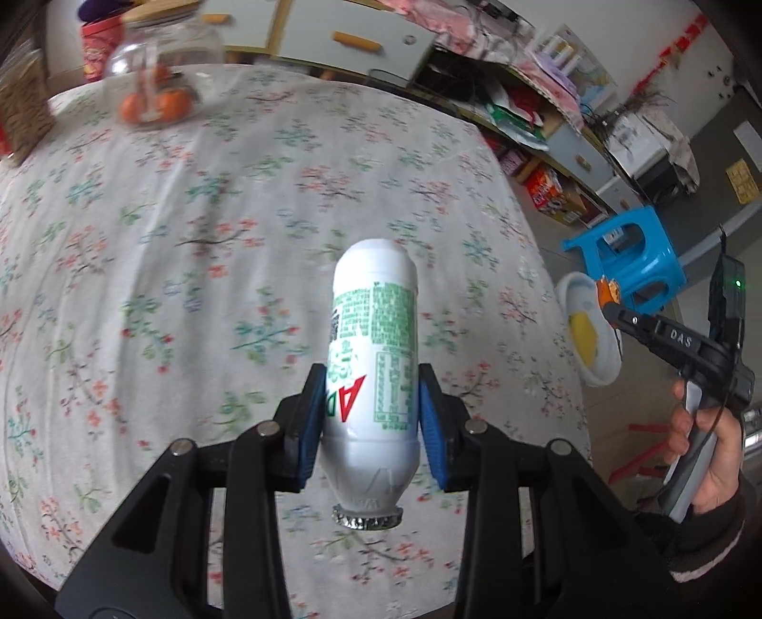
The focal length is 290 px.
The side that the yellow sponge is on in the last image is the right.
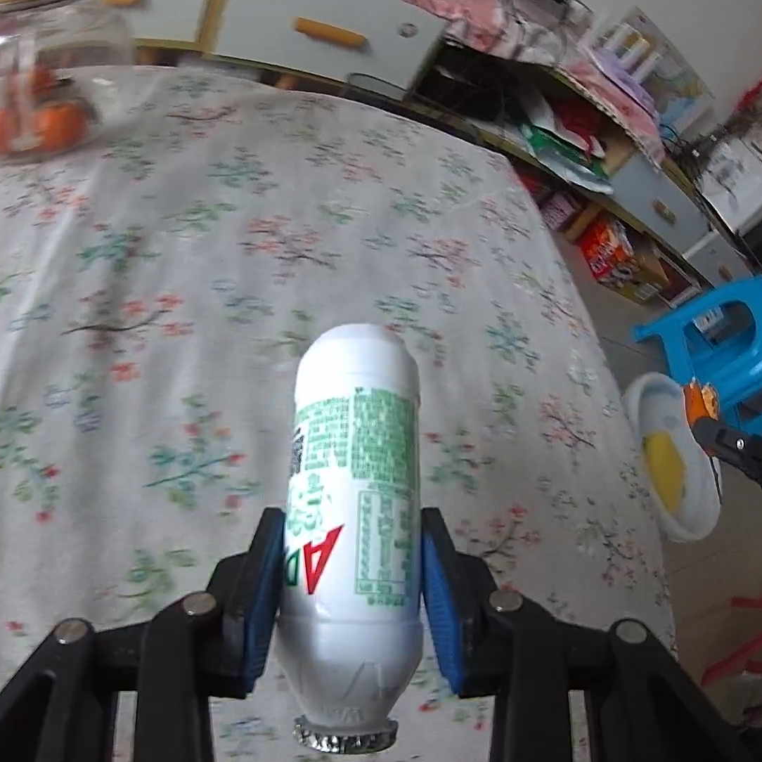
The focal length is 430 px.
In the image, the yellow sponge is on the right.
